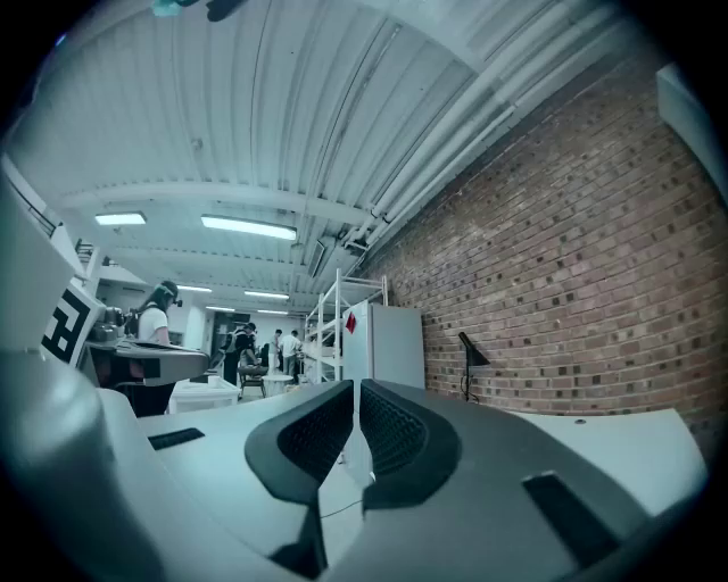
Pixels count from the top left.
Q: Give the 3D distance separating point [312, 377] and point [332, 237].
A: Around 222cm
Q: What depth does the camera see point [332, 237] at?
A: Around 255cm
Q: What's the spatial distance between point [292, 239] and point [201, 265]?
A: Around 276cm
